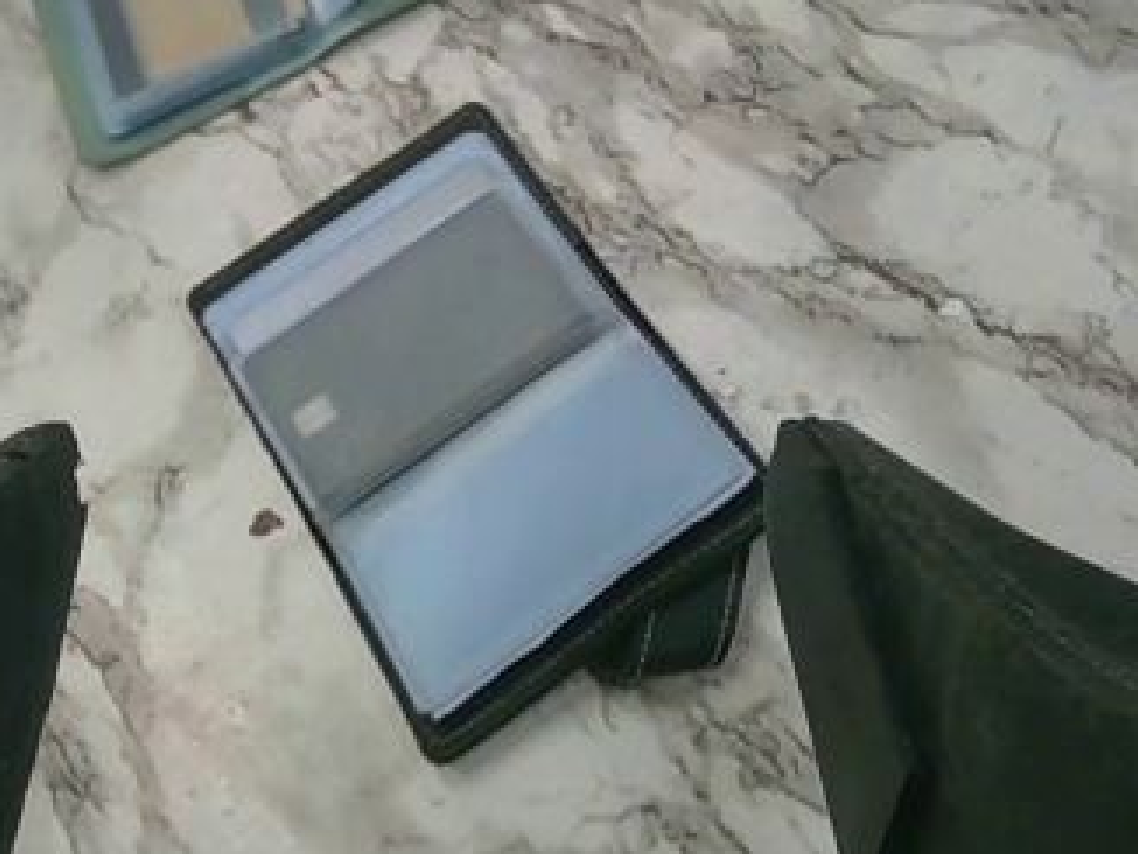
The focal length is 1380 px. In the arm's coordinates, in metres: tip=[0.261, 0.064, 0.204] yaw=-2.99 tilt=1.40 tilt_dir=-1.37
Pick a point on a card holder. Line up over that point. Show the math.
Card holder: pixel (530, 495)
Where the gripper would land: (674, 775)
Error right in the image ≈ -0.029 m
Error up in the image ≈ 0.065 m
Image right, in the arm's axes = (cos(yaw), sin(yaw)) = (cos(-2.99), sin(-2.99)) = (-0.989, -0.151)
Image up, in the arm's axes = (-sin(yaw), cos(yaw)) = (0.151, -0.989)
Move = error right * image right + error up * image up = -0.029 * (-0.989, -0.151) + 0.065 * (0.151, -0.989) = (0.038, -0.060) m
Goal = tip + move = (0.261, 0.064) + (0.038, -0.060) = (0.299, 0.004) m
Distance to move = sqrt(0.038^2 + (-0.060)^2) = 0.071 m
Lined up already (within 0.02 m)? 0.071 >= 0.02, so no
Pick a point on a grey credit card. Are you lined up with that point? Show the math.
Grey credit card: pixel (467, 313)
Where the gripper would land: (674, 775)
Error right in the image ≈ -0.045 m
Error up in the image ≈ 0.118 m
Image right, in the arm's axes = (cos(yaw), sin(yaw)) = (cos(-2.99), sin(-2.99)) = (-0.989, -0.151)
Image up, in the arm's axes = (-sin(yaw), cos(yaw)) = (0.151, -0.989)
Move = error right * image right + error up * image up = -0.045 * (-0.989, -0.151) + 0.118 * (0.151, -0.989) = (0.062, -0.110) m
Goal = tip + move = (0.261, 0.064) + (0.062, -0.110) = (0.323, -0.046) m
Distance to move = sqrt(0.062^2 + (-0.110)^2) = 0.126 m
Lined up (within 0.02 m)? 0.126 >= 0.02, so no
